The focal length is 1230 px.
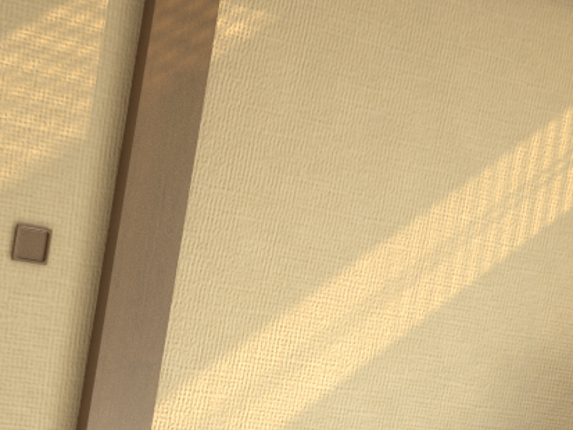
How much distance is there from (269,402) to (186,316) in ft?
1.24

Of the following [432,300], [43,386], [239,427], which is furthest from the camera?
[432,300]

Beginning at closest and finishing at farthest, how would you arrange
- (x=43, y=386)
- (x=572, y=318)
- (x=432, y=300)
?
(x=43, y=386) < (x=432, y=300) < (x=572, y=318)

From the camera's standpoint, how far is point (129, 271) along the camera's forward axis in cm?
333

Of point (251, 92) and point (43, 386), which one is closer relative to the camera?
point (43, 386)

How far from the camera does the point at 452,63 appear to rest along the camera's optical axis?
392 centimetres

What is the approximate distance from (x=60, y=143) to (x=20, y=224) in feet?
0.81

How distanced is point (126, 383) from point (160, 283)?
290 mm

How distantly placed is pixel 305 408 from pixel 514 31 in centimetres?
138

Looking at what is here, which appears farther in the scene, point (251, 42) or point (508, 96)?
point (508, 96)

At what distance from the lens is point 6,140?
324 centimetres

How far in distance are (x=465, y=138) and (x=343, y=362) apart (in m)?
0.81

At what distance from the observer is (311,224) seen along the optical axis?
369 cm

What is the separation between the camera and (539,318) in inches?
161

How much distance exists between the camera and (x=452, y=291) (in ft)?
12.9

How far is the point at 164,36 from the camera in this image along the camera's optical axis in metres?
3.38

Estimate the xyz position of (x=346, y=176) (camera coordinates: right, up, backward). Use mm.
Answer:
(177, 113, -3740)

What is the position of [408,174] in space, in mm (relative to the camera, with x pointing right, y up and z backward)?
(373, 124, -3847)

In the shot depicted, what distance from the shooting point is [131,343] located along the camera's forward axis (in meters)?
3.33

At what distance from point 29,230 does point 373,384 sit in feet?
3.91

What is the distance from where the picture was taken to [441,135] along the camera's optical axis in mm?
3904

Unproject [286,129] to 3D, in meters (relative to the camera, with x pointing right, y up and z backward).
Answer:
(0.00, 0.25, -3.64)

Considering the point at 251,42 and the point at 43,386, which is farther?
the point at 251,42
